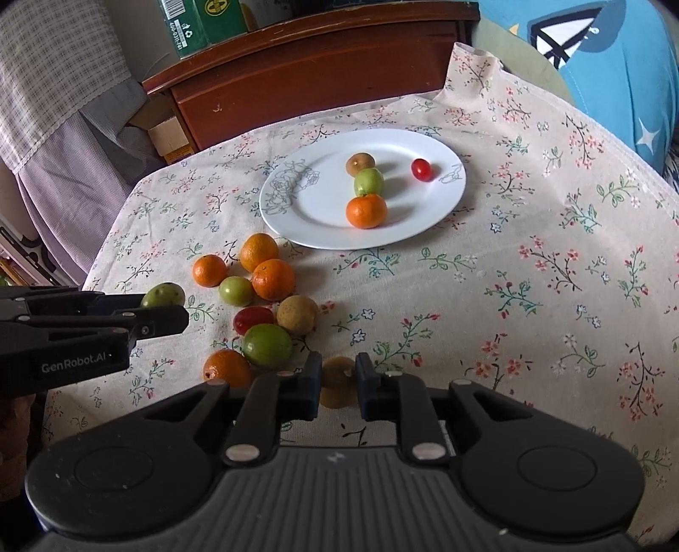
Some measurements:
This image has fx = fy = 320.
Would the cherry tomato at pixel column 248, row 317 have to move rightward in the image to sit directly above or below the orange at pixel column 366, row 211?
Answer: yes
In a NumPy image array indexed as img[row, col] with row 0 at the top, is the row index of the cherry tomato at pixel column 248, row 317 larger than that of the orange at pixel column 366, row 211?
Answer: yes
